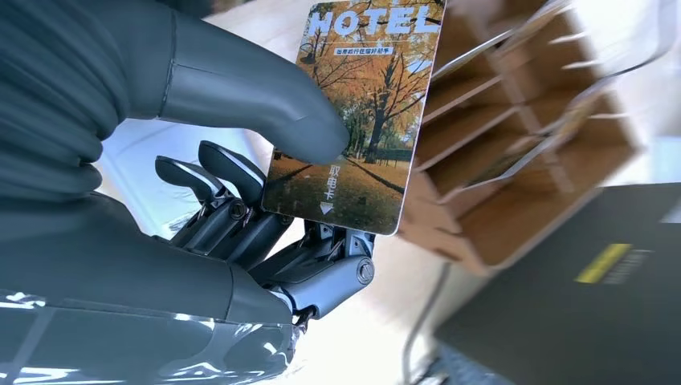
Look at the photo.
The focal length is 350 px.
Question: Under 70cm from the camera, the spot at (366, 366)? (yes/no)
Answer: yes

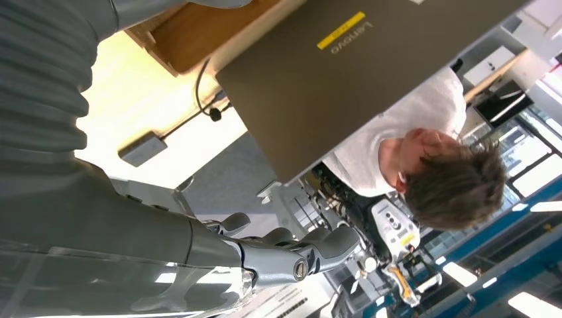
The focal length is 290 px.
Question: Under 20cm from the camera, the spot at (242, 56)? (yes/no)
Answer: no

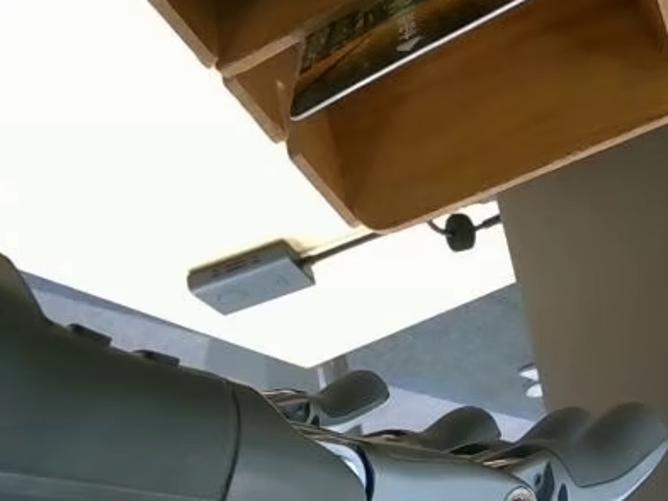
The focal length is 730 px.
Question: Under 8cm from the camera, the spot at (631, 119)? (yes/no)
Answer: no

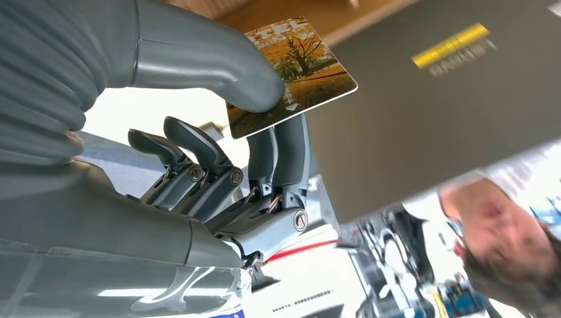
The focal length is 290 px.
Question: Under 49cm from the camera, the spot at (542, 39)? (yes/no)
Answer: yes

